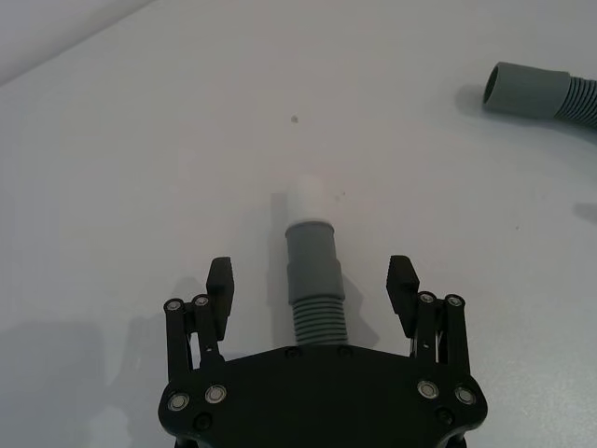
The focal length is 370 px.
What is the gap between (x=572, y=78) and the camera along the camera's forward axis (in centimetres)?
21.1

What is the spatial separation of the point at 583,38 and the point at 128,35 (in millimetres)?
336

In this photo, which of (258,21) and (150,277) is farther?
(258,21)

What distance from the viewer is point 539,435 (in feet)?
0.53

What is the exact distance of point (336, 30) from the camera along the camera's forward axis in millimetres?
273

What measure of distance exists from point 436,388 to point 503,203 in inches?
6.20

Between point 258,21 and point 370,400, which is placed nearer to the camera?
point 370,400

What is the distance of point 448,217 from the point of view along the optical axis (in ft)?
0.69

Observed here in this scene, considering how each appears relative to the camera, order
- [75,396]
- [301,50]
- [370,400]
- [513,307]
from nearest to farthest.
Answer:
1. [370,400]
2. [75,396]
3. [513,307]
4. [301,50]

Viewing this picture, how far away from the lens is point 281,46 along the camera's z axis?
0.856 feet

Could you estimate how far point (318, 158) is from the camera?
222mm

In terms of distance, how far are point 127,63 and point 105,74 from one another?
1.5 centimetres

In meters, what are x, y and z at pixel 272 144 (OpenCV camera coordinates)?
(-0.017, -0.045, 0.224)

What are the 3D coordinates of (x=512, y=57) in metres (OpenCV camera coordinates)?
(0.160, -0.121, 0.274)

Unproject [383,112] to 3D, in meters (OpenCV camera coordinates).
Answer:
(0.055, -0.070, 0.243)

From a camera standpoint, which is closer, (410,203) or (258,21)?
(410,203)

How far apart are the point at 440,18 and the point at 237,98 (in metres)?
0.18

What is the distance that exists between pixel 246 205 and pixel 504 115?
0.18 meters

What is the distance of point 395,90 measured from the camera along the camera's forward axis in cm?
25.2

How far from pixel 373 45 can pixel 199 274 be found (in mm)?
206

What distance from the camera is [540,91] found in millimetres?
208

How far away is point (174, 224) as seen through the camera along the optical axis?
0.644ft

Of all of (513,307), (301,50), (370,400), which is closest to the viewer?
(370,400)
